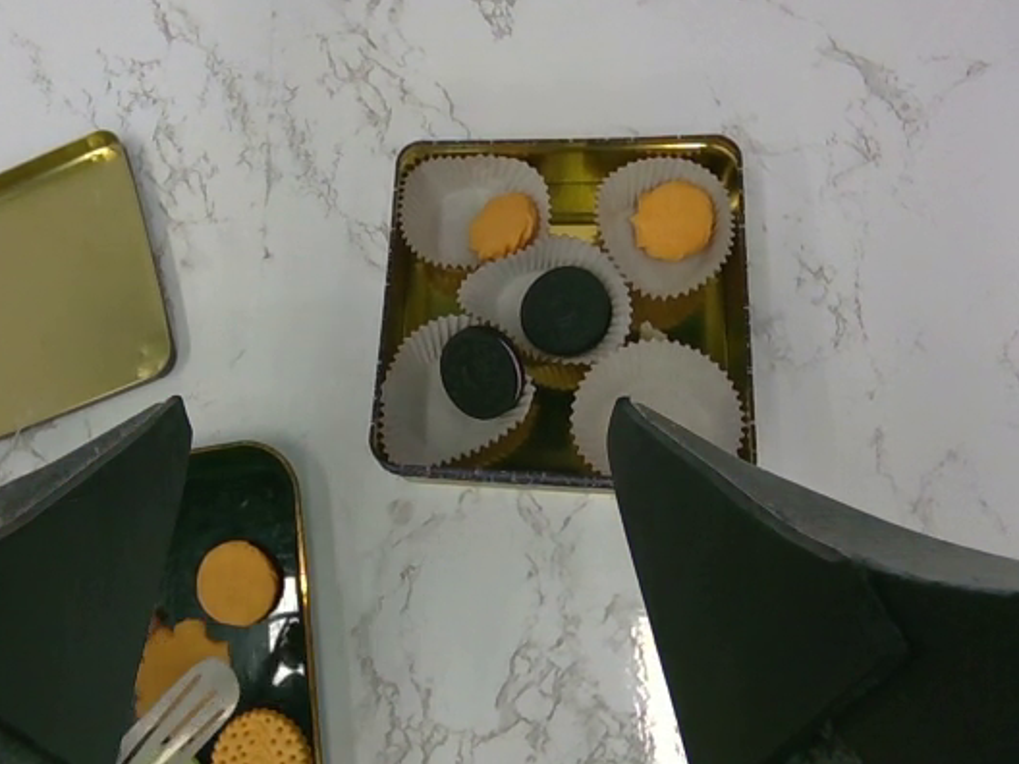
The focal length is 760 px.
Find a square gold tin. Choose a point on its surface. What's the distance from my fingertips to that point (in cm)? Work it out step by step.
Where the fingertips would meet: at (394, 423), depth ≈ 14.9 cm
Square gold tin: at (734, 317), depth ≈ 35.5 cm
Forward = object depth - fingertip depth = 35.5 - 14.9 = 20.6 cm
Right of the fingertips ≈ 15.8 cm
Down from the fingertips ≈ -2.1 cm
Distance = sqrt(forward^2 + right^2 + down^2) = sqrt(20.6^2 + 15.8^2 + (-2.1)^2) = 26.0 cm
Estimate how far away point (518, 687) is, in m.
0.355
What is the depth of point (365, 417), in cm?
41.1
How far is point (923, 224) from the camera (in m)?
0.384
